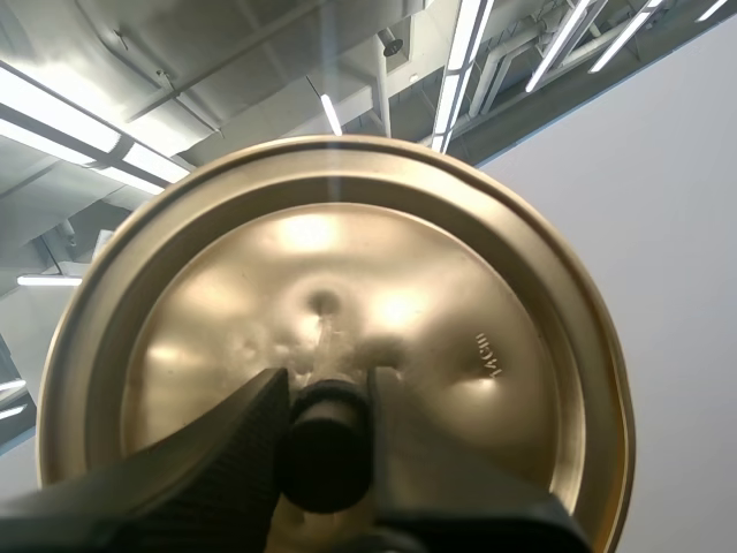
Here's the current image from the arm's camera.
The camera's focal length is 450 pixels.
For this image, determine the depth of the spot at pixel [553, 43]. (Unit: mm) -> 2916
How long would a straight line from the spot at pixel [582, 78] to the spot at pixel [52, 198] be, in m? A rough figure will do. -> 4.03
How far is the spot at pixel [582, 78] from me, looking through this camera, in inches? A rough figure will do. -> 149
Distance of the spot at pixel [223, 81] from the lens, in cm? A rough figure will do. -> 236
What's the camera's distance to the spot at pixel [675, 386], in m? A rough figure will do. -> 0.42
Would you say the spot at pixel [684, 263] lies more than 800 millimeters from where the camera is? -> no
